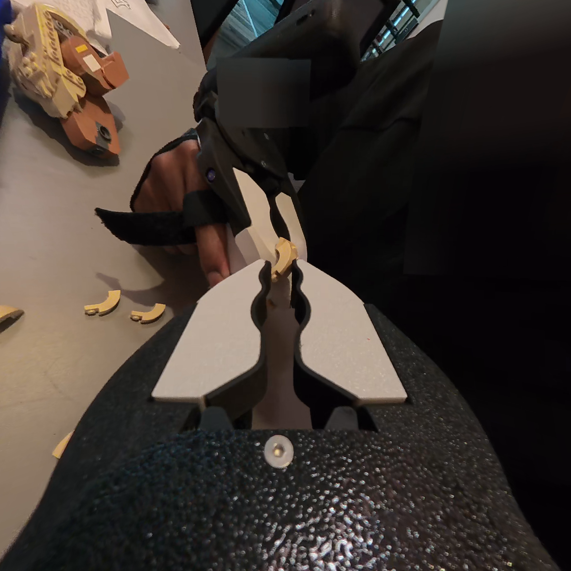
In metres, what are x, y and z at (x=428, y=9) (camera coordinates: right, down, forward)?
(1.754, -3.390, 3.022)

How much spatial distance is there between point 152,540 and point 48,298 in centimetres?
20.2

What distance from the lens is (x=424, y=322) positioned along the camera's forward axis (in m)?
0.234

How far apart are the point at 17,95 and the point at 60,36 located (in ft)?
0.222

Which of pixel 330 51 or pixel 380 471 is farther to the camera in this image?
pixel 330 51

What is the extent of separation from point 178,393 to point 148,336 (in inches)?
6.49

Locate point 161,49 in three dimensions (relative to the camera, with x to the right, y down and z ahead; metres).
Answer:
(-0.195, -0.369, 0.379)

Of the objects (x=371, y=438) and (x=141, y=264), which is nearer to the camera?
(x=371, y=438)

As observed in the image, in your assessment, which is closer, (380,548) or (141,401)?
(380,548)

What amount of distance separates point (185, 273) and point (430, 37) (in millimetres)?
366

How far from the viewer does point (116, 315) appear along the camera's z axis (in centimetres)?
19.5

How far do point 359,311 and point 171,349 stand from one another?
0.064 metres

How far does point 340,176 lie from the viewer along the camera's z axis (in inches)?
12.09

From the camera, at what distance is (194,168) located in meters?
0.160

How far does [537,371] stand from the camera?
0.183 metres

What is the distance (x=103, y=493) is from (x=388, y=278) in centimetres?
25.9

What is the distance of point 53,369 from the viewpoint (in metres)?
0.160

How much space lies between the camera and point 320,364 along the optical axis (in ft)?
0.234

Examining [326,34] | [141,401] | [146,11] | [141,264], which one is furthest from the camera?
[146,11]

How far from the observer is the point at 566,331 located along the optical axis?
0.575 feet

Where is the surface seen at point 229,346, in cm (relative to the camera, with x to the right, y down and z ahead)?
(-1.7, 1.9, 7.6)

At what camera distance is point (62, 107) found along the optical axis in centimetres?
20.0

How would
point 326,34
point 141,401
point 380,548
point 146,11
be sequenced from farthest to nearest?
point 146,11
point 326,34
point 141,401
point 380,548
